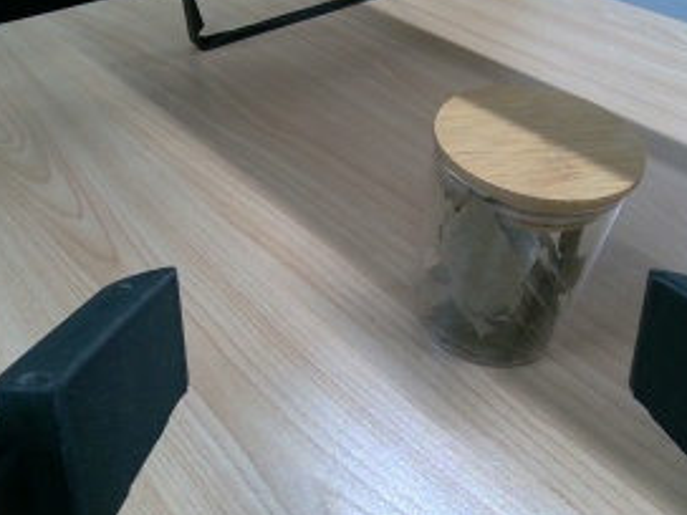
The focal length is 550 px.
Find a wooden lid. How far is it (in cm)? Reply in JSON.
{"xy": [544, 152], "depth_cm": 17.1}
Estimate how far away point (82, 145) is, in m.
0.31
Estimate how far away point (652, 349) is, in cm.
9.5
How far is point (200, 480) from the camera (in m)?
0.18
